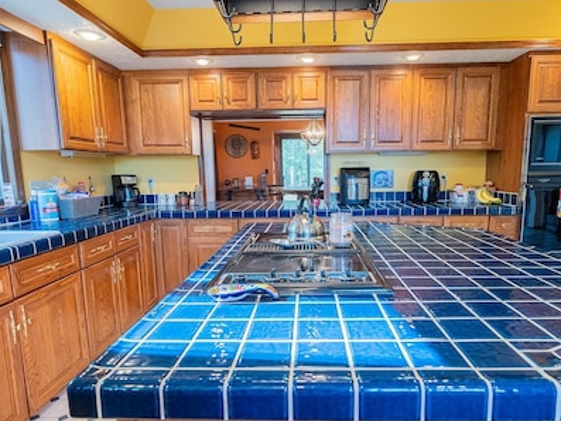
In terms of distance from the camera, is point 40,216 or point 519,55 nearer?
point 40,216

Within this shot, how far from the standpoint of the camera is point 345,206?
3.50 meters

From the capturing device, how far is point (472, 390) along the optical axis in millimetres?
593

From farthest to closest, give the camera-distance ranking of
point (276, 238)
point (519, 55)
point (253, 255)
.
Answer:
point (519, 55) → point (276, 238) → point (253, 255)

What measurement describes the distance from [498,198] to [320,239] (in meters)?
2.48

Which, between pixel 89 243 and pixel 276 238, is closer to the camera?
pixel 276 238

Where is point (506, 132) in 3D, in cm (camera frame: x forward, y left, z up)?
(324, -199, 69)

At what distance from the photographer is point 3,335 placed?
1696 millimetres

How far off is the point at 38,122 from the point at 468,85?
3394mm

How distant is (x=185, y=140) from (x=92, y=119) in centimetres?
79

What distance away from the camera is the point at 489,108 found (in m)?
3.30

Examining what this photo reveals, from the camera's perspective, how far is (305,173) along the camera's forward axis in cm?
804

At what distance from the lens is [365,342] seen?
2.49 ft

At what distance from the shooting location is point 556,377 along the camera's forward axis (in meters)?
0.61

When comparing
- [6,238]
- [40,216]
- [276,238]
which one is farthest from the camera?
[40,216]

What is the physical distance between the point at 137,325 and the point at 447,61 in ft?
11.0

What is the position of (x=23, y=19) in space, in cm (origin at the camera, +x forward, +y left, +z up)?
(237, 154, 115)

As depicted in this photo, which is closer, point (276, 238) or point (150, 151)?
point (276, 238)

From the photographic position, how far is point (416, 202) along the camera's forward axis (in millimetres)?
3593

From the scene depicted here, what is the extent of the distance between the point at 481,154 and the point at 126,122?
3.40 metres

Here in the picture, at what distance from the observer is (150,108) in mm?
3536

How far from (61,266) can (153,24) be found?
2061mm

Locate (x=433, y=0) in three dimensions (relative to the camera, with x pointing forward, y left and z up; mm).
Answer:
(2902, -1182, 1612)
